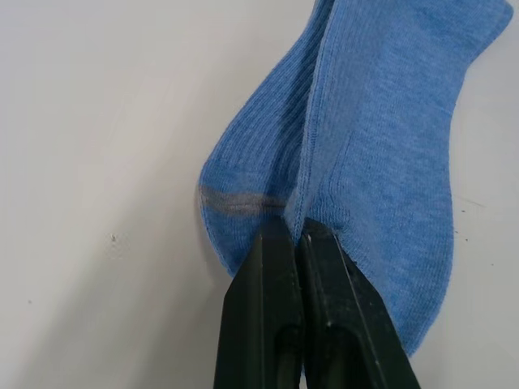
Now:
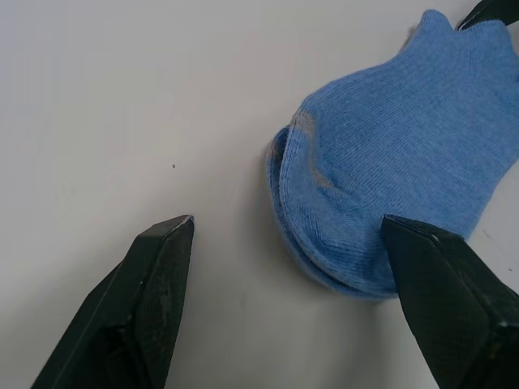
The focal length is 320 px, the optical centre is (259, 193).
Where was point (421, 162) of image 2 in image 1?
[348, 158]
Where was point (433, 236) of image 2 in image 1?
on the gripper
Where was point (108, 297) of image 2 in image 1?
on the gripper
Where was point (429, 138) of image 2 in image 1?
[352, 124]
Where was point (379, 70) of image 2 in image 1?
[280, 65]
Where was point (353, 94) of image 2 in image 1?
[257, 113]
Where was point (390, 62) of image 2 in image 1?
[292, 47]
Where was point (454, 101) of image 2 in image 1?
[373, 63]
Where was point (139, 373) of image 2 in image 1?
on the gripper
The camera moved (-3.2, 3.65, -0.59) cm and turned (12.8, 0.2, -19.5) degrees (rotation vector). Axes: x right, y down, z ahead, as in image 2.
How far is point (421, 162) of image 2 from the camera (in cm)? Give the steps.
In image 1: (348, 158)
Lens distortion: small
Corrected for the turn = (348, 158) rotated by (-12.8, -0.2, 19.5) degrees = (342, 260)
Disparity in y = 260 − 162 = 98 px
Pixels from centre = 260 − 193 = 67 px
Depth = (focal length × move down − pixels from centre × move ahead) / disparity = (320 × 3.65 − 67 × (-0.59)) / 98 = (1168 − (-39.53)) / 98 = 1207.53 / 98 = 12.3 cm
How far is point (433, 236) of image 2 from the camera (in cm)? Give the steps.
In image 1: it moves with the camera, so can't triangulate
Depth by eye ≈ 7.5 cm
